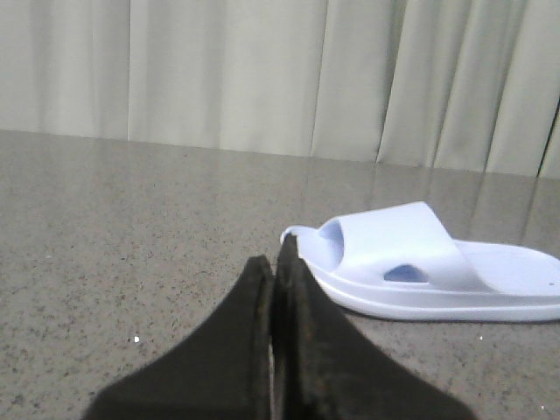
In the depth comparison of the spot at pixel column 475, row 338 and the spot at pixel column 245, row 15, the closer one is the spot at pixel column 475, row 338.
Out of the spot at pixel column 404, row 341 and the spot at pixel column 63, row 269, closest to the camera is the spot at pixel column 404, row 341.
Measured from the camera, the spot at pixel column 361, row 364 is 0.070 m away.
